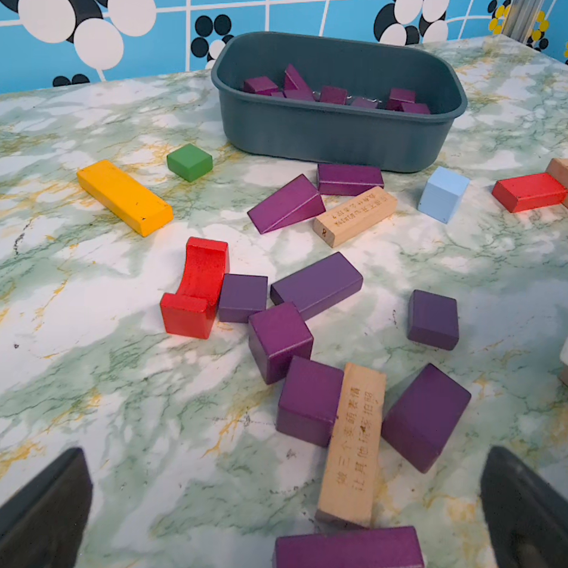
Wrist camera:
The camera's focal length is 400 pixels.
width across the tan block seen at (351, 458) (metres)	0.025
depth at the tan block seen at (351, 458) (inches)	7.9
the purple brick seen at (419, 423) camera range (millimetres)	209
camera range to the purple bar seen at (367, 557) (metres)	0.162
